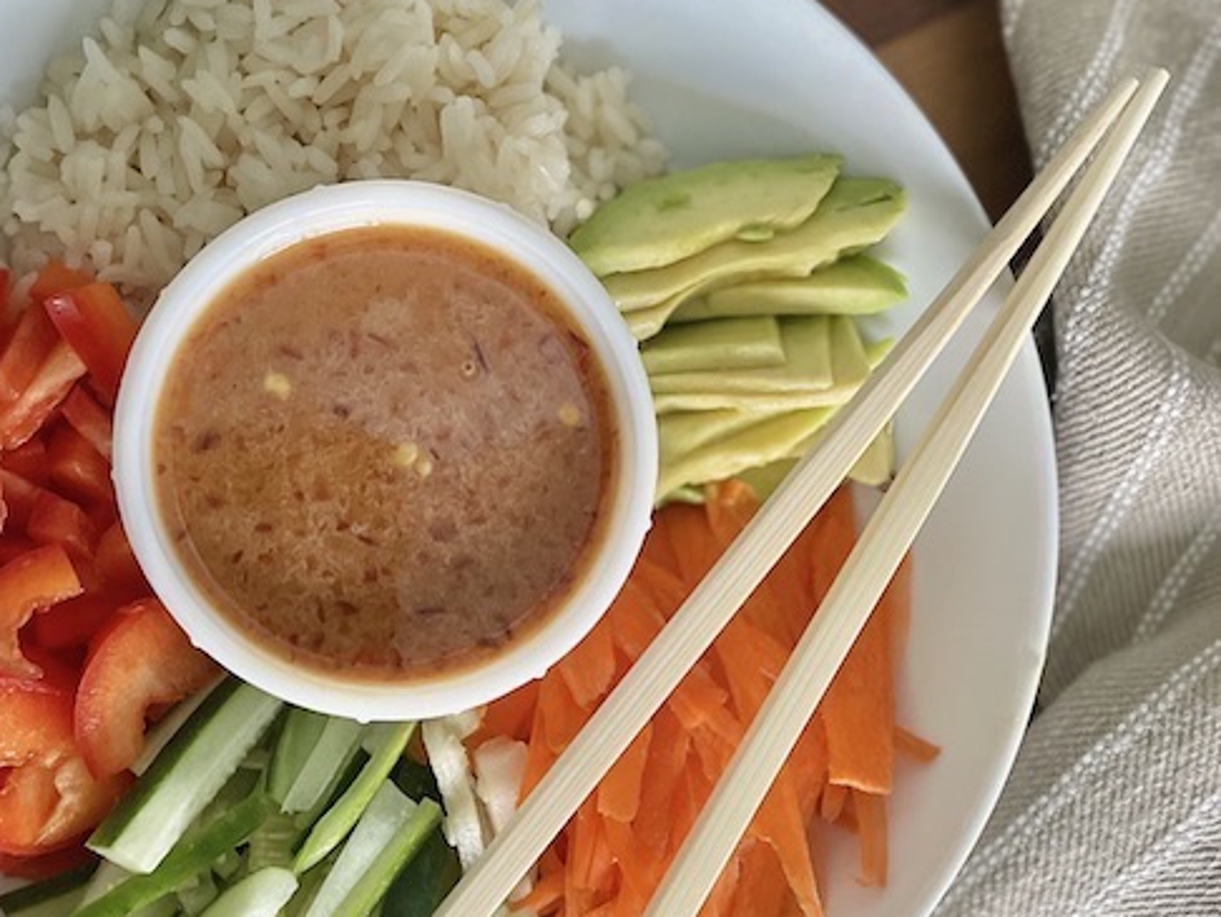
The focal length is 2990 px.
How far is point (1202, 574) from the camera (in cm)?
45.3
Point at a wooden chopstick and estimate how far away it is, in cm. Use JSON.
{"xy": [692, 875], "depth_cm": 39.2}
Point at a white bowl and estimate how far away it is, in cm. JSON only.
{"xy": [699, 106], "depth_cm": 45.5}
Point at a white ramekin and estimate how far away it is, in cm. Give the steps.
Pixel: (350, 217)
Edges: (310, 192), (471, 704)
Span in pixels = sqrt((471 - 310)**2 + (704 - 192)**2) = 537 px
Actual span ~ 7.4 cm
Distance = focal length * actual span / span in pixels = 2990 * 7.4 / 537 = 41.2 cm
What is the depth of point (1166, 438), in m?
0.45
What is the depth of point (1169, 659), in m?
0.44
